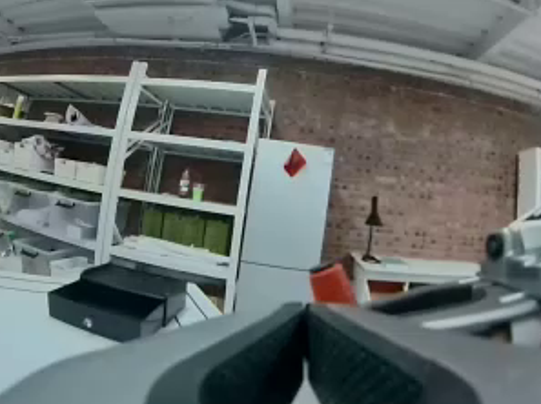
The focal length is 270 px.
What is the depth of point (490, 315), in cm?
11.2
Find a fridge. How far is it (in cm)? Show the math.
Pixel: (285, 202)
Opposite edges: (244, 225), (324, 236)
Apparent span = sqrt((324 - 244)**2 + (236 - 225)**2) = 81 px
Actual span ~ 54.3 cm
Depth = focal length * actual span / apparent span = 270 * 54.3 / 81 = 181.0 cm
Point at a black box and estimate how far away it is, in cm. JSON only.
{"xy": [119, 303], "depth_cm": 58.5}
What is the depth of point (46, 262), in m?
1.601
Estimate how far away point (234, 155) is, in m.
2.219
